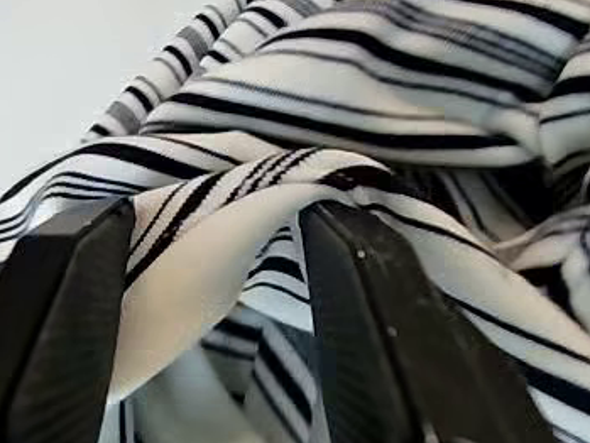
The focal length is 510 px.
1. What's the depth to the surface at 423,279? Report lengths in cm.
7.2 centimetres
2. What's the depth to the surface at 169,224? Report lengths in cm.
9.3 centimetres
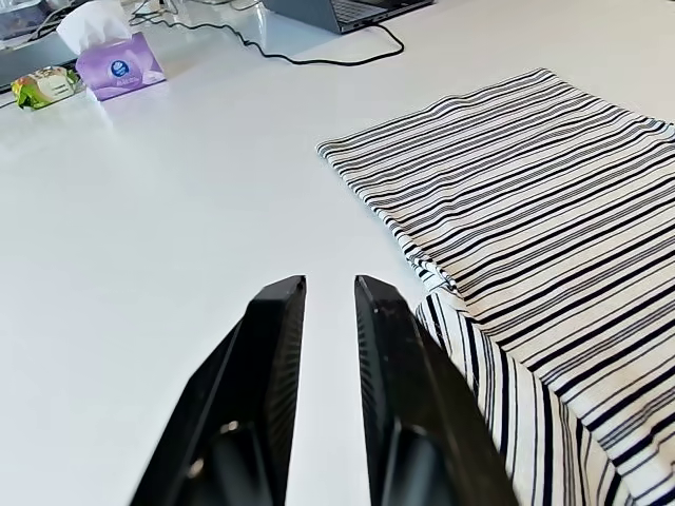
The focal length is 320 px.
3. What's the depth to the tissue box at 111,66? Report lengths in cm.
53.1 centimetres
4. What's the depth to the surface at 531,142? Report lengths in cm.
32.0 centimetres
